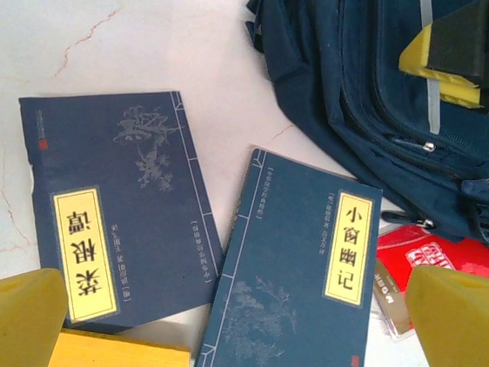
(1) If the gripper slid straight sideways into the navy book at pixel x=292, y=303, which side of the navy book, as the camera sees it, would take the hit, left or right?
Solution: Left.
(2) Would you agree or disagree that, from the camera's view, the navy book is not on the gripper's left?
Solution: Agree.
